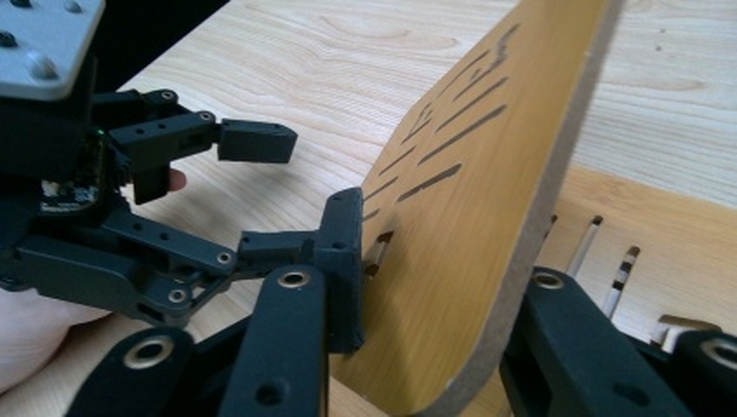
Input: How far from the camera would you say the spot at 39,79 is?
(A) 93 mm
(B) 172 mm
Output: A
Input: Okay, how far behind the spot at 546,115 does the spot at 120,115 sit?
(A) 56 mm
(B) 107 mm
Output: B
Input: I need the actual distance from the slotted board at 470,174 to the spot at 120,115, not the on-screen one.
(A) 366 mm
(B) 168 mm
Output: B
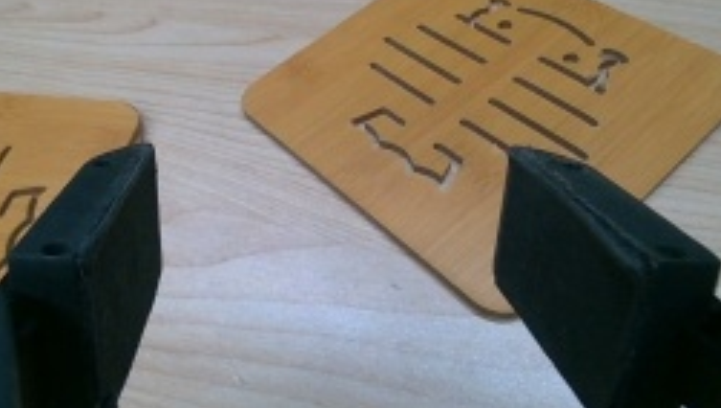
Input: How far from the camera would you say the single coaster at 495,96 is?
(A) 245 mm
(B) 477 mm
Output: A
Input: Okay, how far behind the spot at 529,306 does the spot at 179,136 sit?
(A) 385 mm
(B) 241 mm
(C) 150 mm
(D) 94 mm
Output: C
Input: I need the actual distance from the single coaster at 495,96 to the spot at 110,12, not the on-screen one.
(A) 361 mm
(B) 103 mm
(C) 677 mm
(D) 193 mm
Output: D
